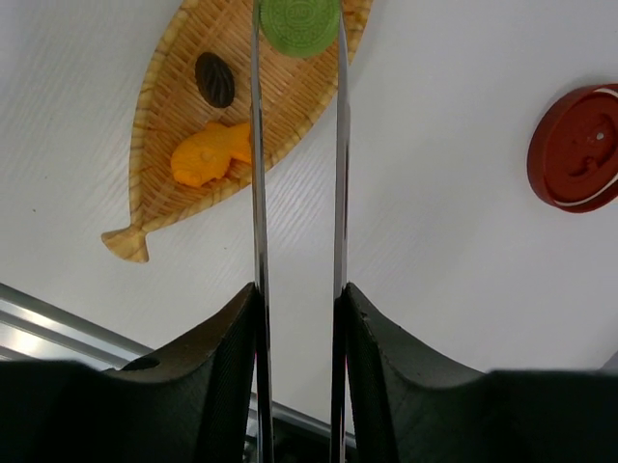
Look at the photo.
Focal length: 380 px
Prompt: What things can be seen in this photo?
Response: There is a fish-shaped tray, a round green object, a dark ridged oval object, an orange toy-like object, a round red object and a two-fingered gripper.

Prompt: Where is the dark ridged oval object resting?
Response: It is in the fish-shaped tray, next to the orange toy-like object.

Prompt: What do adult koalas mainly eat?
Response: Adult koalas mainly eat eucalyptus leaves.

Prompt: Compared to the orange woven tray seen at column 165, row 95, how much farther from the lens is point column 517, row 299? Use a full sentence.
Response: Along the viewing axis, point column 517, row 299 lies beyond the orange woven tray seen at column 165, row 95 by 169 mm.

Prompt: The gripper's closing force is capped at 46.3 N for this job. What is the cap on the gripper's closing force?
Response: 46.3 N

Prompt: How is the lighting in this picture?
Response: The lighting is rather dim, with the lower part of the picture especially dark.

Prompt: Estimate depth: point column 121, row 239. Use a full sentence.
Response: Point column 121, row 239 appears at a camera distance of 235 mm.

